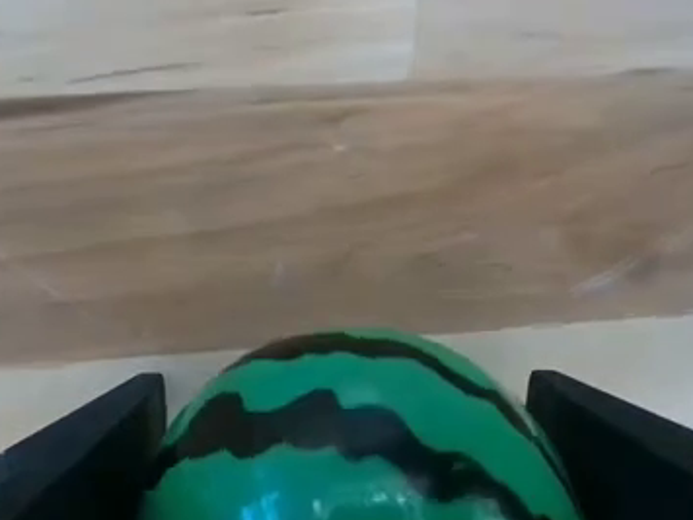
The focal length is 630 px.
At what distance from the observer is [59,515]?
6.5 cm

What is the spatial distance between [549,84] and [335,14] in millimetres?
33

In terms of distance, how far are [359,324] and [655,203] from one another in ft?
0.170

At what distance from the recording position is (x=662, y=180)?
10.5 centimetres

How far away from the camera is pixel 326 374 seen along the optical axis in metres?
0.073

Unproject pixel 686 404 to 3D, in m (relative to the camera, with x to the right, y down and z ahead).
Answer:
(0.069, 0.029, 0.133)

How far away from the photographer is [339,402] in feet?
0.230

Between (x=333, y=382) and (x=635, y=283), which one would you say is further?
(x=635, y=283)

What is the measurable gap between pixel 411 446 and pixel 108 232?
55mm

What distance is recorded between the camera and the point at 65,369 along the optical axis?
4.04 inches

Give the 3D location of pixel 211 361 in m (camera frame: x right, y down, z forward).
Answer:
(-0.023, 0.017, 0.107)

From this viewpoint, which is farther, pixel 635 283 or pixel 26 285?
pixel 635 283

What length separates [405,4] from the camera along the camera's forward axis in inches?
3.32

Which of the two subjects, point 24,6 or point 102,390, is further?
point 102,390

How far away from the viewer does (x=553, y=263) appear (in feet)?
0.359

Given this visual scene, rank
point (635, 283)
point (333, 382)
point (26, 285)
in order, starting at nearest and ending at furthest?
point (333, 382), point (26, 285), point (635, 283)

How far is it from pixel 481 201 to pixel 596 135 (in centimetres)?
1.9

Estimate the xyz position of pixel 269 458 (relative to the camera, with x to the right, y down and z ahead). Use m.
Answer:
(-0.008, 0.022, 0.067)

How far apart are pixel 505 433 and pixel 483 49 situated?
0.051 m

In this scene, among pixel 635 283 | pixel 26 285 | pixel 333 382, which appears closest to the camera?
pixel 333 382

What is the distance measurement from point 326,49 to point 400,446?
0.052 metres

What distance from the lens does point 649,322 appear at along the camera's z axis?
0.120m

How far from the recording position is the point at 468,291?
0.109 m
